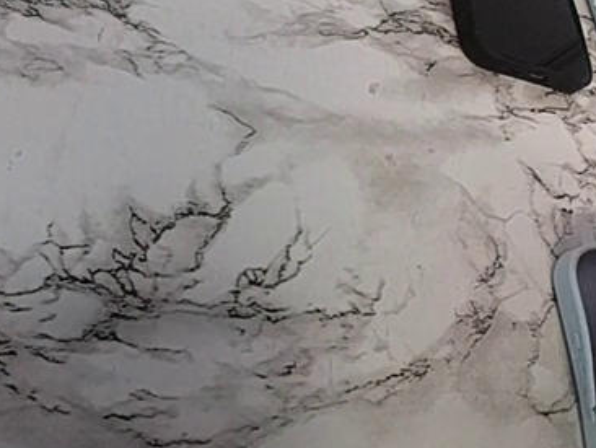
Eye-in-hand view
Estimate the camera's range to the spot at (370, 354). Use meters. 0.168 meters
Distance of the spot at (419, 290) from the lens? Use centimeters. 18.0 centimeters
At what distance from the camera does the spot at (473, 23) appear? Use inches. 8.4 inches
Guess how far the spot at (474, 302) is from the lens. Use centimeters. 18.7 centimeters
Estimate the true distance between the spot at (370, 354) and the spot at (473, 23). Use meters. 0.143 meters
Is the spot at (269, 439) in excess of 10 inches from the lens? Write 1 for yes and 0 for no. 0
